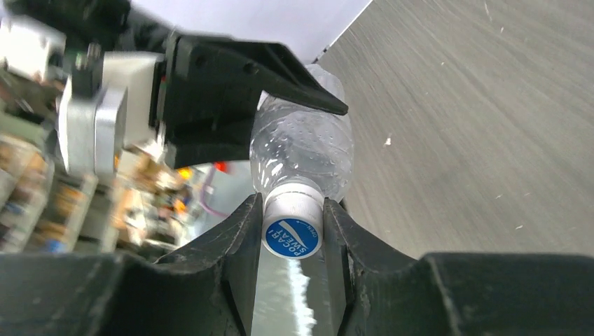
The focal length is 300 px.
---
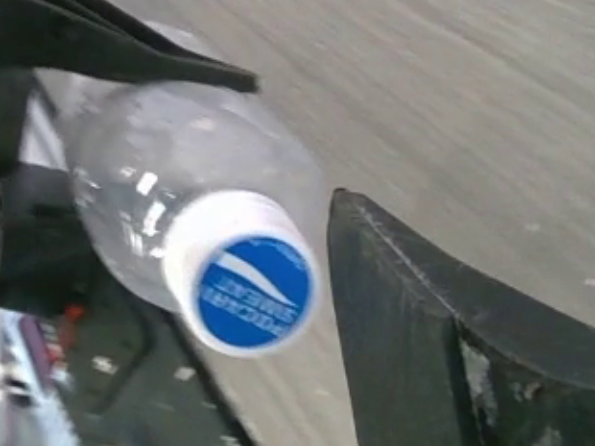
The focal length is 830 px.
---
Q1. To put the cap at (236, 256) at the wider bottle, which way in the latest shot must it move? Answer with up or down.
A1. up

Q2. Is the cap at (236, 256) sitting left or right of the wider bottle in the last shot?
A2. right

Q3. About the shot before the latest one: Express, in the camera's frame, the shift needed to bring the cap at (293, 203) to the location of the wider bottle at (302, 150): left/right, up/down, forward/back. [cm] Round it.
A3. 0 right, 3 up and 5 forward

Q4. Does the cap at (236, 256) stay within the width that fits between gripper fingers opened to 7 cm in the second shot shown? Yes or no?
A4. Yes.

